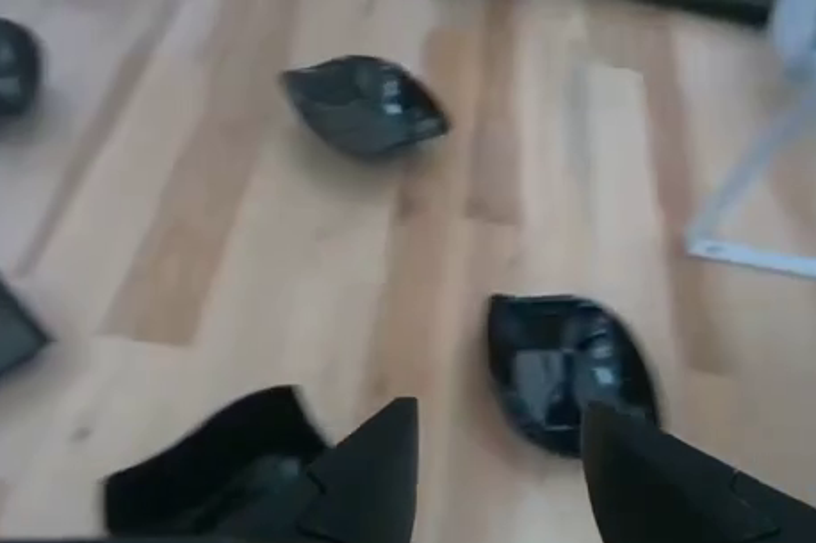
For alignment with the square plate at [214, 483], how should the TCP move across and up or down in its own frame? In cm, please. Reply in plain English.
The sideways and vertical offset from the gripper's axis to the square plate at [214, 483] is 11.1 centimetres left and 9.8 centimetres down.
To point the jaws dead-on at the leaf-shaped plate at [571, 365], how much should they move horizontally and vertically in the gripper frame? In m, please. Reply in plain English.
The alignment correction needed for the leaf-shaped plate at [571, 365] in the end effector's frame is 0.053 metres right and 0.068 metres down.
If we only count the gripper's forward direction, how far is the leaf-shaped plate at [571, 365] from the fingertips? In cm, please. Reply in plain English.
Along the tool axis, the leaf-shaped plate at [571, 365] sits beyond the tool tip by 17.2 centimetres.
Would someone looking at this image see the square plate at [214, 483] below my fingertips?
Yes.
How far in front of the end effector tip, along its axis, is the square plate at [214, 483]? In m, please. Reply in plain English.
In the gripper's forward direction, the gap from the tips to the square plate at [214, 483] measures 0.115 metres.
